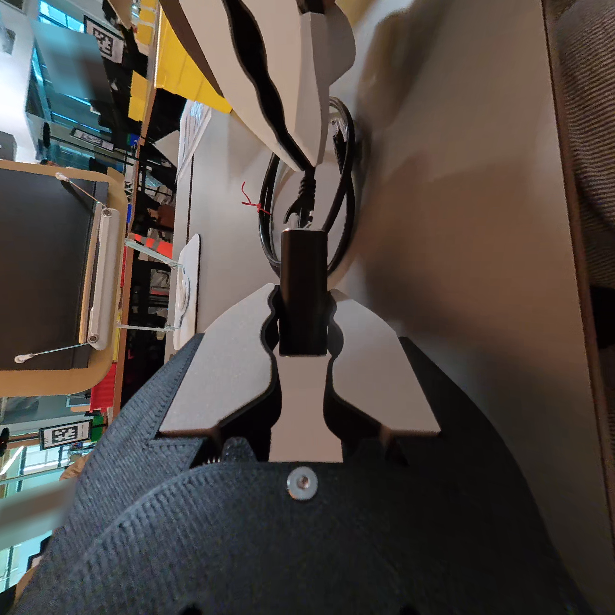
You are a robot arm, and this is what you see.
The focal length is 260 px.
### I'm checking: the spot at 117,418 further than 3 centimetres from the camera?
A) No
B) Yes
B

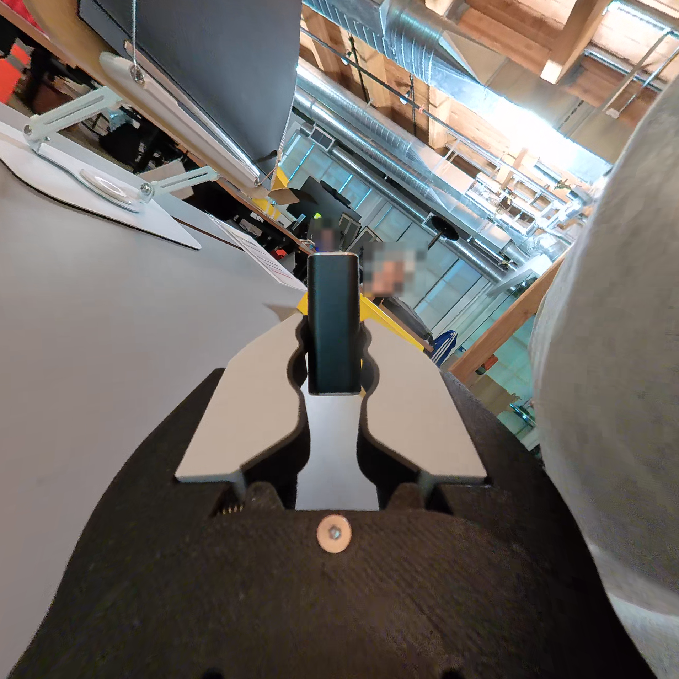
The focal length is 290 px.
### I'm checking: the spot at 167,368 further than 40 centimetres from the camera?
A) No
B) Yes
A

